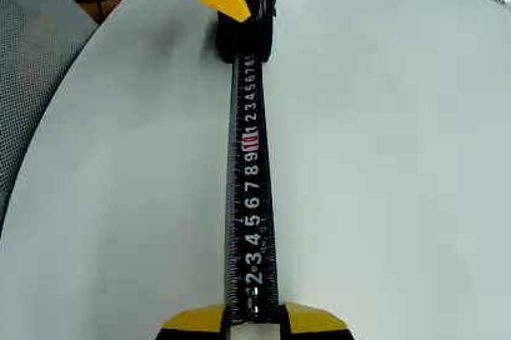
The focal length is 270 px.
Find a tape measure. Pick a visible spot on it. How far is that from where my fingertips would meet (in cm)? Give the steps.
Where the fingertips would meet: pixel (255, 302), depth ≈ 12.5 cm
Tape measure: pixel (253, 289), depth ≈ 11.2 cm
Ahead = object depth - fingertip depth = 11.2 - 12.5 = -1.3 cm
Right of the fingertips ≈ -0.2 cm
Down from the fingertips ≈ -1.3 cm
Total distance = √(ahead² + right² + down²) = √((-1.3)² + (-0.2)² + (-1.3)²) = 1.8 cm
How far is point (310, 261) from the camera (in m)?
0.13
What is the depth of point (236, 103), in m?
0.16
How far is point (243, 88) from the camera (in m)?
0.17
